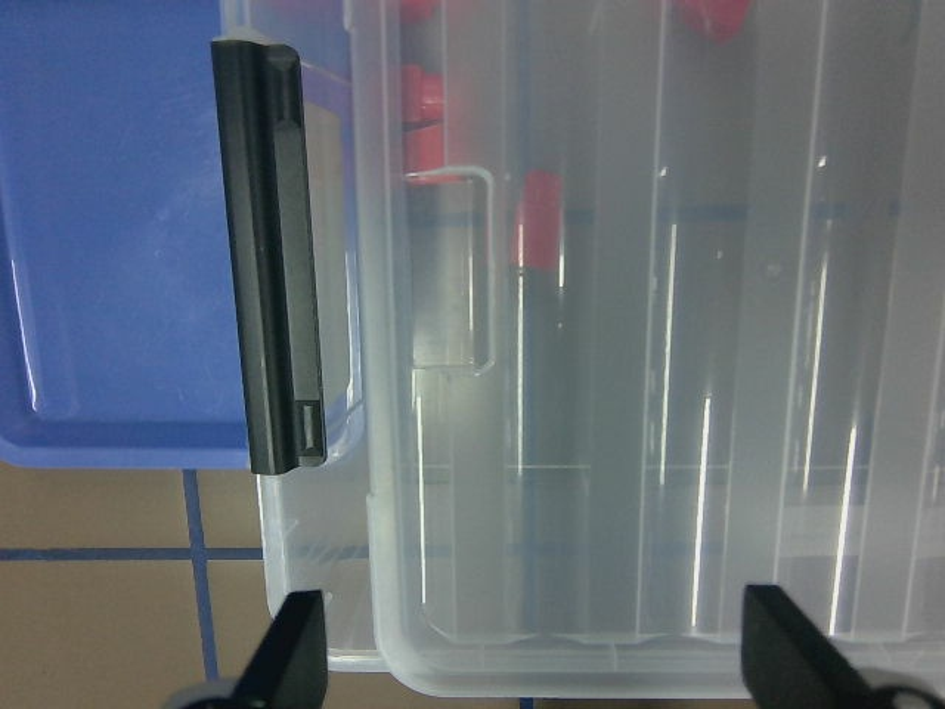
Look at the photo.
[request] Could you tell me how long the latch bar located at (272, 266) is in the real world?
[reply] 17.6 cm.
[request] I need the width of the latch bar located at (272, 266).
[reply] 3.3 cm.
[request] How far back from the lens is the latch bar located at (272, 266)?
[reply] 28.5 cm.
